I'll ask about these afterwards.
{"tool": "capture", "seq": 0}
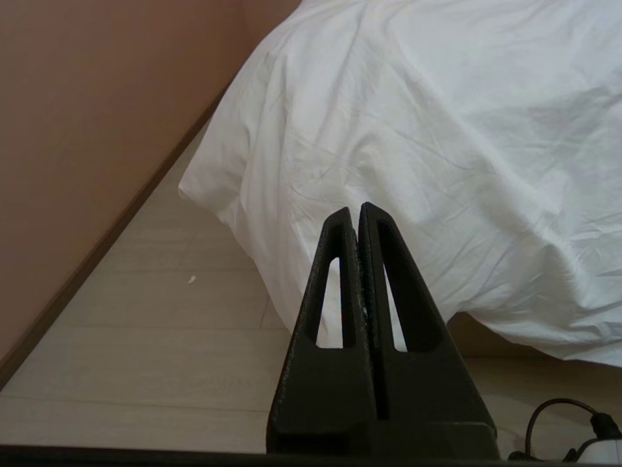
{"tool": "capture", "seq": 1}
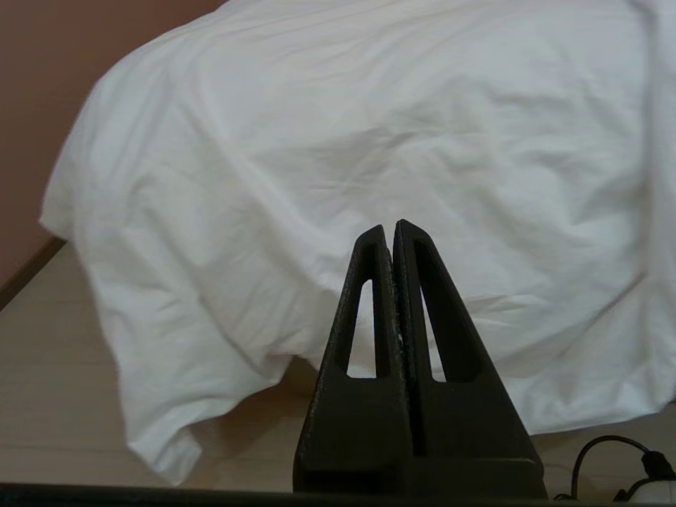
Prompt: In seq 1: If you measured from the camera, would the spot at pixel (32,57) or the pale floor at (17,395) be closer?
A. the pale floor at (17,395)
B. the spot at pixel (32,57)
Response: A

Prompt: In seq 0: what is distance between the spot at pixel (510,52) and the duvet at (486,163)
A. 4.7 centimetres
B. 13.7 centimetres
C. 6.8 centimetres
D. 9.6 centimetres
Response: B

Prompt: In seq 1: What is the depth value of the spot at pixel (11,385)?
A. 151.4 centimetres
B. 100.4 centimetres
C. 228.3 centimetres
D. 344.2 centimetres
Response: B

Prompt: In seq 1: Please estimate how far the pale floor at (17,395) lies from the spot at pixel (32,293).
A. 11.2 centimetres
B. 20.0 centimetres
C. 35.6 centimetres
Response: C

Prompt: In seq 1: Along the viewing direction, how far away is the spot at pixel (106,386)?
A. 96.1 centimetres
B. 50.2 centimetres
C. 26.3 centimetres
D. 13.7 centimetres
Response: A

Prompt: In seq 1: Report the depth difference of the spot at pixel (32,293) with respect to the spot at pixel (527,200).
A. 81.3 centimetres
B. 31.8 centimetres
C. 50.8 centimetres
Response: A

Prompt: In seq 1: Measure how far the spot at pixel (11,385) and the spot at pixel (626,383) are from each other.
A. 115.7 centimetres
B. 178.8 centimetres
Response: A

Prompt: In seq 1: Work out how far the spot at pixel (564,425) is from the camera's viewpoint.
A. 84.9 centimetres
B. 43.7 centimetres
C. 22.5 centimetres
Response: B

